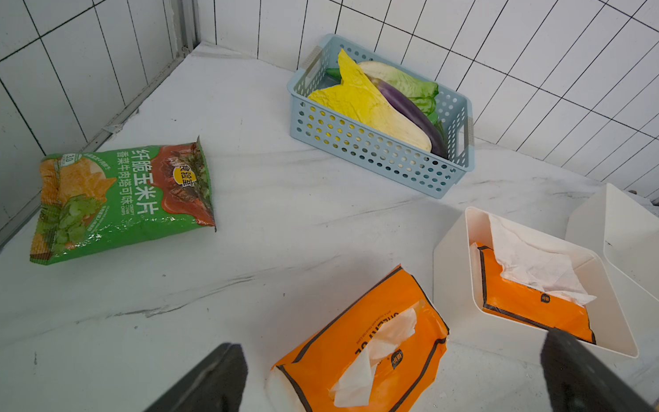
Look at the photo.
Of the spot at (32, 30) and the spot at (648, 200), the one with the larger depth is the spot at (648, 200).
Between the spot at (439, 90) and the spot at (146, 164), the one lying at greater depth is the spot at (439, 90).
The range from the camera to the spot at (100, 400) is 27 centimeters.
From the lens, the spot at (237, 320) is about 32 centimeters away.
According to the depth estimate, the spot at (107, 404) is 27 centimeters from the camera.
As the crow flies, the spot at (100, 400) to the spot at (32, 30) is 33 centimeters.
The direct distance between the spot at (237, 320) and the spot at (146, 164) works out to 19 centimeters.
